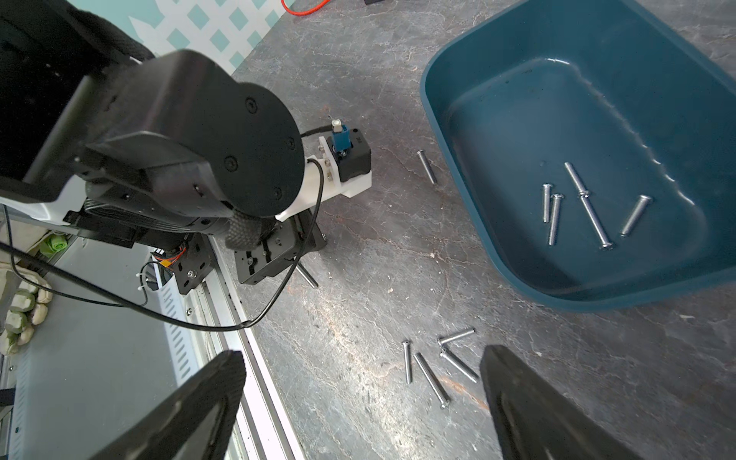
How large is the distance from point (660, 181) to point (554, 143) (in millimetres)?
79

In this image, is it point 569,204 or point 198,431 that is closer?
point 198,431

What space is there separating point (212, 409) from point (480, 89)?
13.51 inches

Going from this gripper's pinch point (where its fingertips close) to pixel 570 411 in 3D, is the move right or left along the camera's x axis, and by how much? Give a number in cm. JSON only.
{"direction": "right", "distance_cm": 5.1}

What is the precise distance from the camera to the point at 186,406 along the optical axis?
0.07 m

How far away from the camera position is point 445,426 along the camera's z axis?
0.21m

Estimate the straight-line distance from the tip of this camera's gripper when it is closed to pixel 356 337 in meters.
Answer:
0.18

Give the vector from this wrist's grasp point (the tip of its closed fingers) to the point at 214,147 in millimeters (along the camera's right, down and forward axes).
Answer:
(-60, -79, 9)

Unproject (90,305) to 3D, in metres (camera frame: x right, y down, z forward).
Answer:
(-0.516, 0.147, 0.487)

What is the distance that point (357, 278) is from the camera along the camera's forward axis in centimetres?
28.8

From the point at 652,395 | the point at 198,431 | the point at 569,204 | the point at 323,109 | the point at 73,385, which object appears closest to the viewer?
the point at 198,431

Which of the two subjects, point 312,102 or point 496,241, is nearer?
point 496,241

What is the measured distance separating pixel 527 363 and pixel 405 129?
0.26 metres

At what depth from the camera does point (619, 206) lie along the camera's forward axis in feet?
0.69

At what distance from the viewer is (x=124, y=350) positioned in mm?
408

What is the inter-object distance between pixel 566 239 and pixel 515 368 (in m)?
0.19

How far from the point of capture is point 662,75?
0.19m

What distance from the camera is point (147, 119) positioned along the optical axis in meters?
0.09

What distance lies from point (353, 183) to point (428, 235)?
0.318ft

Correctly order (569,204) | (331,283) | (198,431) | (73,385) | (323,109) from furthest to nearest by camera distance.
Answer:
1. (73,385)
2. (323,109)
3. (331,283)
4. (569,204)
5. (198,431)

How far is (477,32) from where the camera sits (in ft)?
0.84

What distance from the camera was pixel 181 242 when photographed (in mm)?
409

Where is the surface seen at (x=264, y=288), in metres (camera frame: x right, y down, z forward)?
(-0.128, 0.079, 0.335)

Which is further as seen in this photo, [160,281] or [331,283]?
[160,281]

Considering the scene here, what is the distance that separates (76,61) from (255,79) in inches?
17.98

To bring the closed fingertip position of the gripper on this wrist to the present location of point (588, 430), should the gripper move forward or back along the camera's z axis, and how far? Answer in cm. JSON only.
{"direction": "back", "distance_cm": 3.6}

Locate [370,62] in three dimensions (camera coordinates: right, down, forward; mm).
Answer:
(12, -229, 394)
